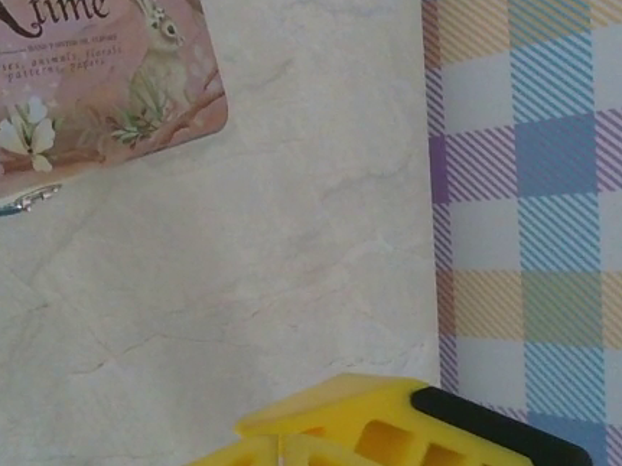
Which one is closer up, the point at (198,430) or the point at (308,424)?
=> The point at (308,424)
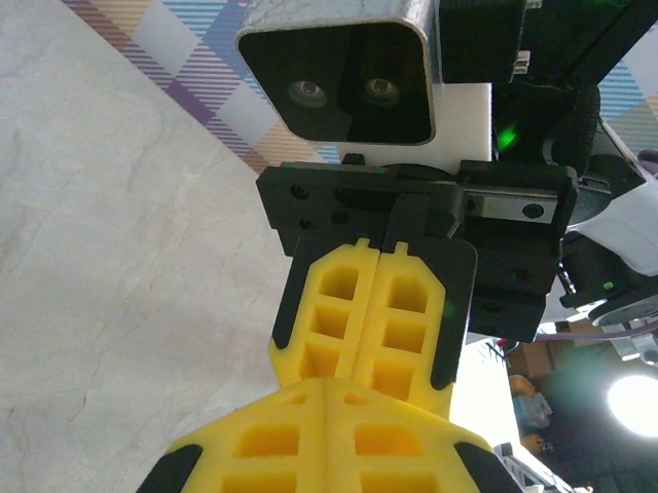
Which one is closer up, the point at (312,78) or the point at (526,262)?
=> The point at (312,78)
